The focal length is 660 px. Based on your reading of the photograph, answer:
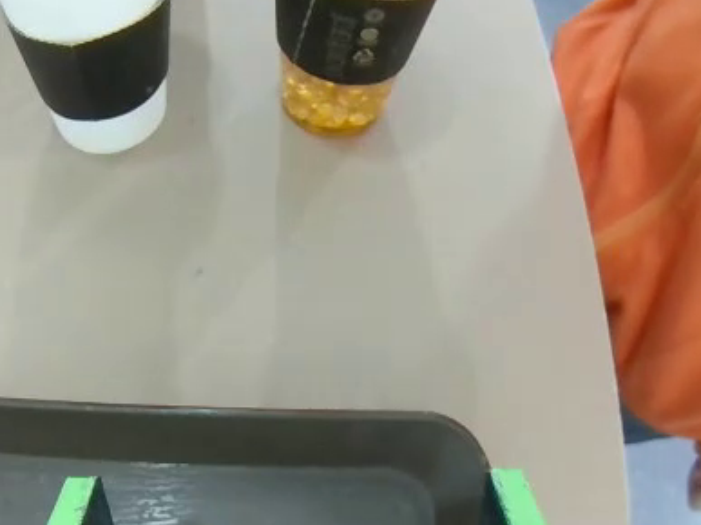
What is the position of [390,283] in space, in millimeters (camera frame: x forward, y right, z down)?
(313, 19, 10)

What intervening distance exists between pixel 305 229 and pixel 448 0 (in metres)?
0.203

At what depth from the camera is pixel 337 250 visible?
0.316 m

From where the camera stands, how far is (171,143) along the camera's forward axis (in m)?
0.329

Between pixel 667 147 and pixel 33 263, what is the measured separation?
1.194 feet

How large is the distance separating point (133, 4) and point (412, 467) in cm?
22.3

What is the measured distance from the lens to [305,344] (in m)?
0.293

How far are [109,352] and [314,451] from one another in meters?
0.101

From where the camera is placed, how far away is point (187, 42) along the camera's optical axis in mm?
361

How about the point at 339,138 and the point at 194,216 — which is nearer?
the point at 194,216

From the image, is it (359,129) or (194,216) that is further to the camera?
(359,129)

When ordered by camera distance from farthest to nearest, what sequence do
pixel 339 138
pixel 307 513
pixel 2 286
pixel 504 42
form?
1. pixel 504 42
2. pixel 339 138
3. pixel 2 286
4. pixel 307 513

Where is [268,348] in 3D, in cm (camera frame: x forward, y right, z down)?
(28.9, -3.6, 3.8)

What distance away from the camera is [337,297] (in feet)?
1.001

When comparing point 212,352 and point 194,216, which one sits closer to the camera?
point 212,352

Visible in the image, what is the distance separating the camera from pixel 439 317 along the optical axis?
309mm

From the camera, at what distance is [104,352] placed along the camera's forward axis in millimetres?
276

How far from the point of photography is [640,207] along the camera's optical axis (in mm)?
401

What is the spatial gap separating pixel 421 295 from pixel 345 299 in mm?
37

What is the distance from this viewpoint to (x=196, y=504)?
25.3 cm

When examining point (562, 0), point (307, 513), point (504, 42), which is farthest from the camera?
point (562, 0)

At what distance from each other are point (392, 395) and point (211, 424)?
8.4cm

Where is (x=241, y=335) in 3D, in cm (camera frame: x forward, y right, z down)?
(29.0, -4.9, 3.3)
